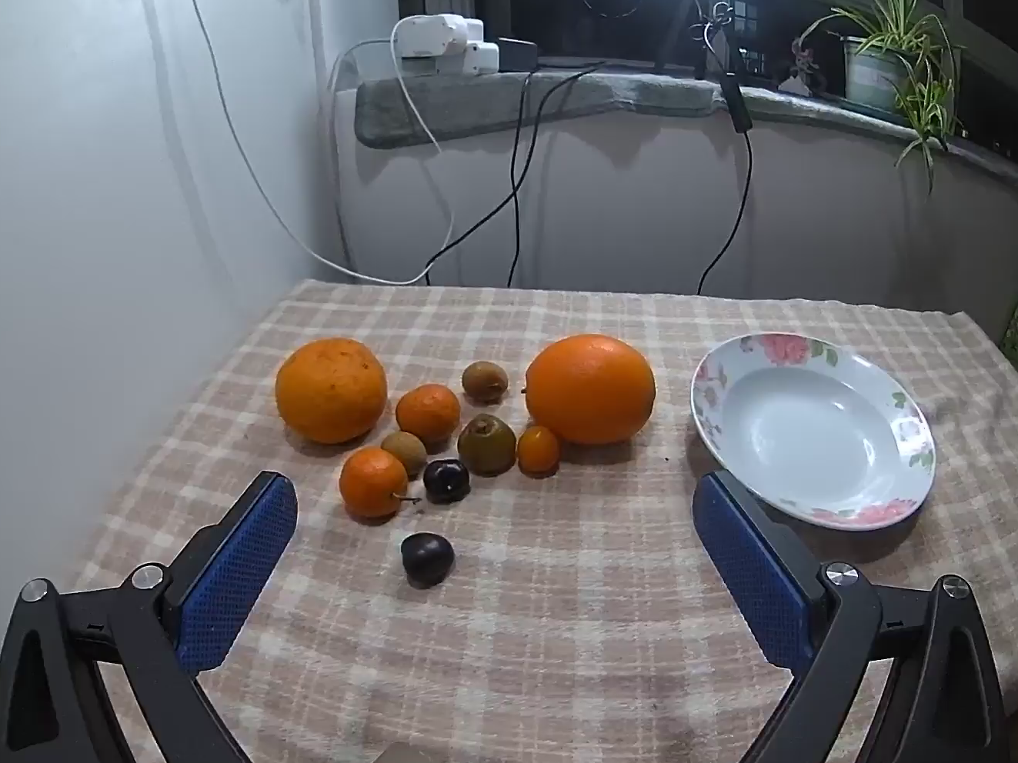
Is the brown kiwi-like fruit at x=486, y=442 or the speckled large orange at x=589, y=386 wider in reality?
The speckled large orange.
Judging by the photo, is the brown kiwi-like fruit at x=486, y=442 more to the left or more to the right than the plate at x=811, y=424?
Left.
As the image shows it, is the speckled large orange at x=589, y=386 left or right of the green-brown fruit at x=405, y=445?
Right.
